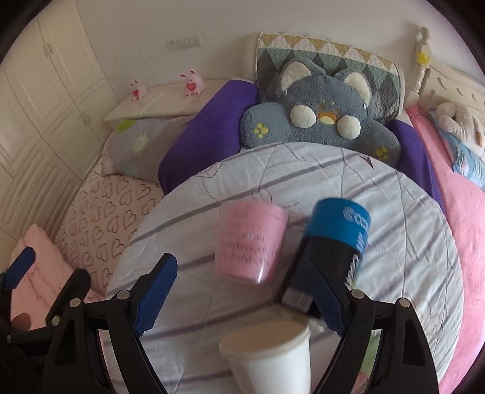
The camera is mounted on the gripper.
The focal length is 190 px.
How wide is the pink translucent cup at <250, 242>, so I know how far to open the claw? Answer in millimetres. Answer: 60
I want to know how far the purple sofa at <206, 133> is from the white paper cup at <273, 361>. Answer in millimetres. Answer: 571
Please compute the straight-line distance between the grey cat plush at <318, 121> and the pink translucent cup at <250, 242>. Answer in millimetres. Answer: 629
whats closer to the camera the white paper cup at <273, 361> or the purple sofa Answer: white paper cup
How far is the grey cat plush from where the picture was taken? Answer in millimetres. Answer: 593
